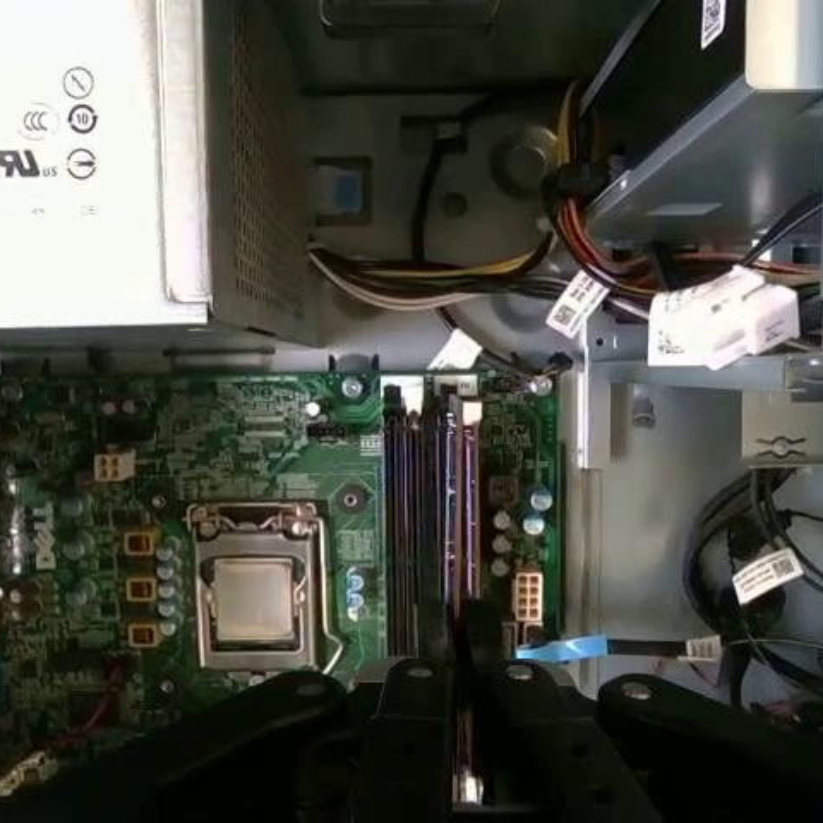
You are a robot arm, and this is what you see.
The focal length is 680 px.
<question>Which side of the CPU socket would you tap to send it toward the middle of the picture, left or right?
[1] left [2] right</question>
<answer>[1]</answer>
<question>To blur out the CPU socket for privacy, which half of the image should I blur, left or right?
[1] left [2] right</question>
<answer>[1]</answer>
